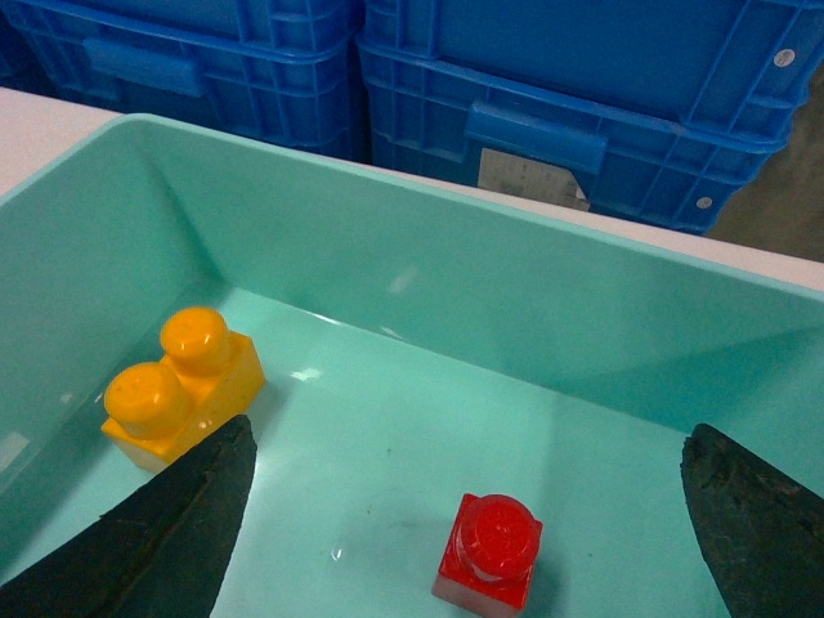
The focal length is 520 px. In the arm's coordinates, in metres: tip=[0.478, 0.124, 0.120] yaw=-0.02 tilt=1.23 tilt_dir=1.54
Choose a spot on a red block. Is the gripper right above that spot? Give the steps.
Red block: at (489, 551)
Where the gripper would land: (436, 576)
Error right in the picture ≈ 0.016 m
Error up in the picture ≈ 0.002 m
Picture right, in the arm's axes = (cos(yaw), sin(yaw)) = (cos(-0.02), sin(-0.02)) = (1.000, -0.020)
Picture up, in the arm's axes = (-sin(yaw), cos(yaw)) = (0.020, 1.000)
Move = error right * picture right + error up * picture up = 0.016 * (1.000, -0.020) + 0.002 * (0.020, 1.000) = (0.016, 0.002) m
New position = tip + move = (0.478, 0.124) + (0.016, 0.002) = (0.494, 0.126) m
Length of the move = sqrt(0.016^2 + 0.002^2) = 0.016 m
Lined up (within 0.02 m)? 0.016 < 0.02, so yes
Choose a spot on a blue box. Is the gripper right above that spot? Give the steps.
Blue box: at (518, 74)
Where the gripper would land: (436, 576)
Error right in the picture ≈ 0.056 m
Error up in the picture ≈ 0.327 m
Picture right, in the arm's axes = (cos(yaw), sin(yaw)) = (cos(-0.02), sin(-0.02)) = (1.000, -0.020)
Picture up, in the arm's axes = (-sin(yaw), cos(yaw)) = (0.020, 1.000)
Move = error right * picture right + error up * picture up = 0.056 * (1.000, -0.020) + 0.327 * (0.020, 1.000) = (0.063, 0.326) m
New position = tip + move = (0.478, 0.124) + (0.063, 0.326) = (0.541, 0.450) m
Length of the move = sqrt(0.063^2 + 0.326^2) = 0.332 m
Lined up (within 0.02 m)? 0.332 >= 0.02, so no
